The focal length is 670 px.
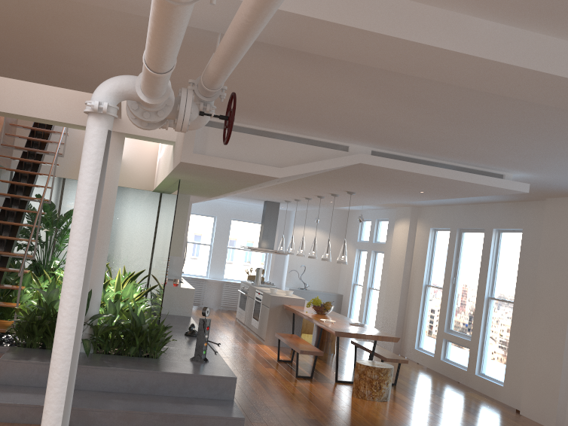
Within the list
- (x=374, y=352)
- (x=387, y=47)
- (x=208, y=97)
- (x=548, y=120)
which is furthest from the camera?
(x=374, y=352)

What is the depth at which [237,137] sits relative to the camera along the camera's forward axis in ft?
19.8

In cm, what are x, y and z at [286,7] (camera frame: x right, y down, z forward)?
(1, -84, 276)

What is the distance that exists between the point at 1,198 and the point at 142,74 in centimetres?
883

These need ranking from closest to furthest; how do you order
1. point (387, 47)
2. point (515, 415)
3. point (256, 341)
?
1. point (387, 47)
2. point (515, 415)
3. point (256, 341)

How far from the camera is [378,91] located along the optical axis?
4163 mm

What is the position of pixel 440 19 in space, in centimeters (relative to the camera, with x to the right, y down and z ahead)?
(69, -85, 292)

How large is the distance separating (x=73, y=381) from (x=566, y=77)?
2.59 metres

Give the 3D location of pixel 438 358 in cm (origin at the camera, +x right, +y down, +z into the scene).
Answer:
(249, 234, 1060)

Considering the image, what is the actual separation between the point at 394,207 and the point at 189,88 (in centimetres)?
983

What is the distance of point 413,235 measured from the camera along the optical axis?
12.2 meters

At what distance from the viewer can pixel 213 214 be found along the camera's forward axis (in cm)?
1579

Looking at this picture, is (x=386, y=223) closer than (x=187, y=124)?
No

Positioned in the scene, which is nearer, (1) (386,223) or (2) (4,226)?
(2) (4,226)

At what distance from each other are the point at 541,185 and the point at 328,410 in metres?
3.36

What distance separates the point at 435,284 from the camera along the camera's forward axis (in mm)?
11345

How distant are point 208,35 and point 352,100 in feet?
4.30

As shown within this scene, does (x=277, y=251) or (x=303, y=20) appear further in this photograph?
(x=277, y=251)

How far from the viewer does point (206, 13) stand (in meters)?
2.93

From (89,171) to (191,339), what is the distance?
5.81 meters

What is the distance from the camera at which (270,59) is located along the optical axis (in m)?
3.79

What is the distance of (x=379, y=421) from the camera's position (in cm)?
684

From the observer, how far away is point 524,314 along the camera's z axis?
28.0 ft
